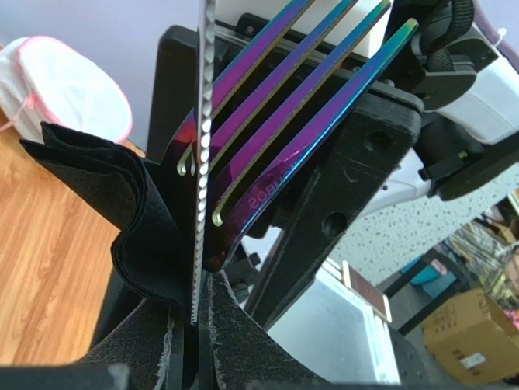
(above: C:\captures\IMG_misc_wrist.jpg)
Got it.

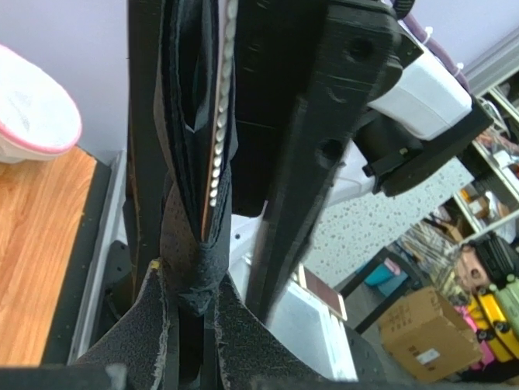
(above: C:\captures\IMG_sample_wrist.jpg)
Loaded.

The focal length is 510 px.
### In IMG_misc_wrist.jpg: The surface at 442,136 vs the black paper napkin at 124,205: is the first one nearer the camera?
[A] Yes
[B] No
[B] No

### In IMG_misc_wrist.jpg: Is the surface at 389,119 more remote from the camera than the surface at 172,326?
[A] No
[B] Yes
[B] Yes

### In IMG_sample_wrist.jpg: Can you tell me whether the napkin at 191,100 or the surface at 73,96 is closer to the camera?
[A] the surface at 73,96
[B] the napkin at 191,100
[B] the napkin at 191,100

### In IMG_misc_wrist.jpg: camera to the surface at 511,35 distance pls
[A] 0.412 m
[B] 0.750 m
[B] 0.750 m

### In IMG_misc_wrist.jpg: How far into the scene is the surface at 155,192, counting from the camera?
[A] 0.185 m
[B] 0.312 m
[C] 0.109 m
[C] 0.109 m

